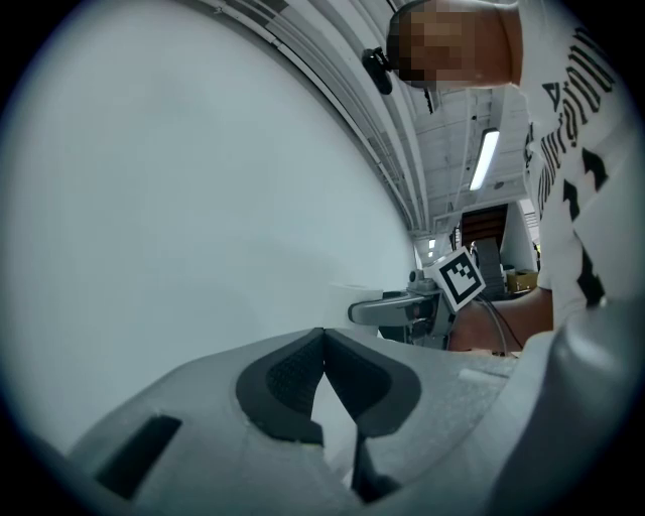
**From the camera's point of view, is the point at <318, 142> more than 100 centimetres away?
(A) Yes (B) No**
B

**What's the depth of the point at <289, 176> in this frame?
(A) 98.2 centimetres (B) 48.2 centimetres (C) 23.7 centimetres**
B

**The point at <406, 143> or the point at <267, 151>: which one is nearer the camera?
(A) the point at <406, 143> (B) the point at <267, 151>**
B

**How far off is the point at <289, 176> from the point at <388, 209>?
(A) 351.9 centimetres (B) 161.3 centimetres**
B

